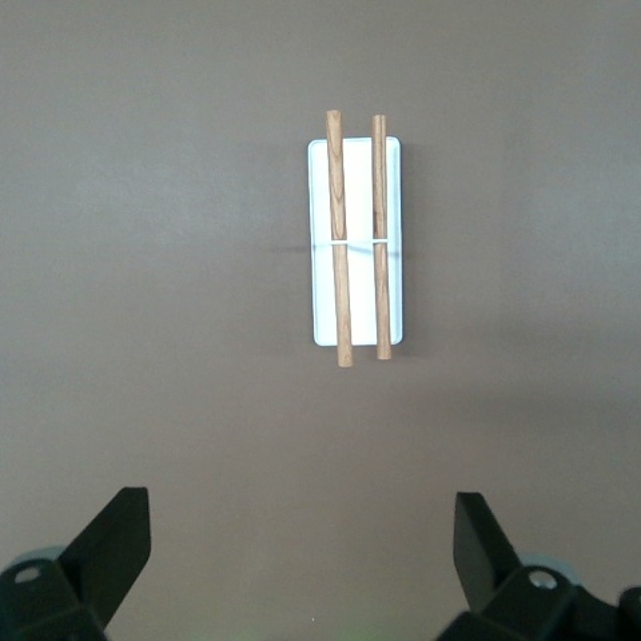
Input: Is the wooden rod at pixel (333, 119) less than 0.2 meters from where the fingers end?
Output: No
